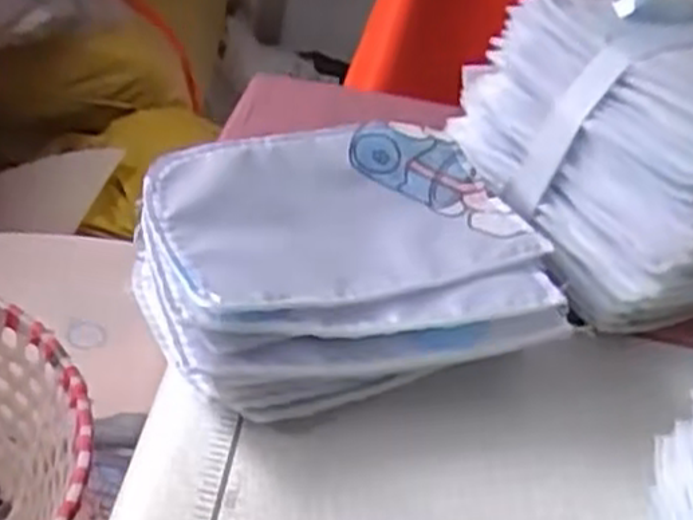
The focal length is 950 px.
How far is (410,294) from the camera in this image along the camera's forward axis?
20.05 inches

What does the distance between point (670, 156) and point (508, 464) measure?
0.19 meters

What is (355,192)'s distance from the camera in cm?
55.1

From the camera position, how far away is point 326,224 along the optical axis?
521 millimetres

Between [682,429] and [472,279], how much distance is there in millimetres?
124

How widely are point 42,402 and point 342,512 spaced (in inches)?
19.01

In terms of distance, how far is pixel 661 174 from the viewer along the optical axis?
0.54m

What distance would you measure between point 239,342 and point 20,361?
48.8 centimetres

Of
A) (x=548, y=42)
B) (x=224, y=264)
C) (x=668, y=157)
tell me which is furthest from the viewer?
(x=548, y=42)

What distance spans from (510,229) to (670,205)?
0.09 m

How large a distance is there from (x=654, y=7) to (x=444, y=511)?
12.61 inches

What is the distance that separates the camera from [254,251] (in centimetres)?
49.3

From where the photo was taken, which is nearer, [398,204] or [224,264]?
[224,264]

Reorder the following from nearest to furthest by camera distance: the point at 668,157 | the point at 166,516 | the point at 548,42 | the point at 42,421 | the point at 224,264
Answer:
the point at 166,516, the point at 224,264, the point at 668,157, the point at 548,42, the point at 42,421

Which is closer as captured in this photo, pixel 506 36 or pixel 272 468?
pixel 272 468

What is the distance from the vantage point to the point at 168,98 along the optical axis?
1759mm

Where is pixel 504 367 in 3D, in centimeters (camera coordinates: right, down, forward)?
(8.6, 6.0, 54.7)

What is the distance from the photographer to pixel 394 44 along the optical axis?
48.31 inches

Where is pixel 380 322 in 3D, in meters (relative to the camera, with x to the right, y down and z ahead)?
(0.016, 0.032, 0.490)

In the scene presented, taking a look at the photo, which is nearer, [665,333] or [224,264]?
[224,264]

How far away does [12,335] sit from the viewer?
2.823 feet

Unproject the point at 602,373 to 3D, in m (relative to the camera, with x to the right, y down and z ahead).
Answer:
(0.144, 0.065, 0.568)

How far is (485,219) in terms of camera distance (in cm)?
56.5
